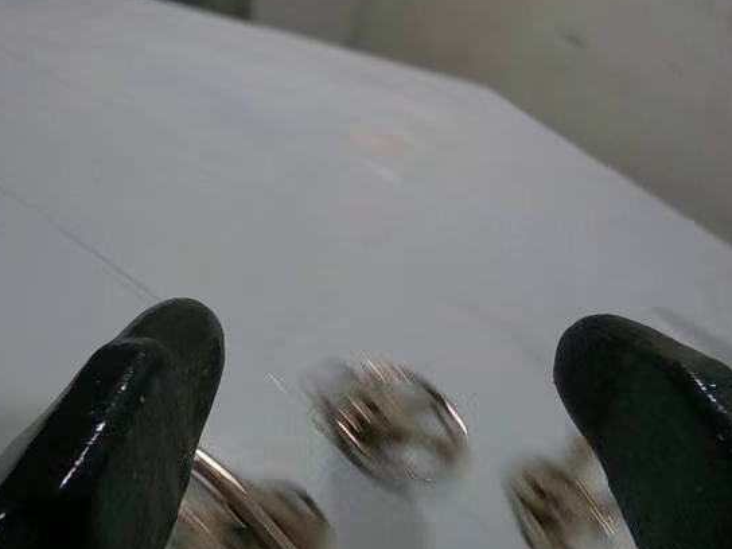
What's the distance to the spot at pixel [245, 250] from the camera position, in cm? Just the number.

23.5

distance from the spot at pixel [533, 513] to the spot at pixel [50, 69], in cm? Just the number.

37.4

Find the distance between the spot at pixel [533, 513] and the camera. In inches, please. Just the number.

6.4

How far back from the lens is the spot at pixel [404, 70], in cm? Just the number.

84.5

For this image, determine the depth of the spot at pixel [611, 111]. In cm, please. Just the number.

90.4

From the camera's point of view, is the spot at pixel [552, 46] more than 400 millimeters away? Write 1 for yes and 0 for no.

1

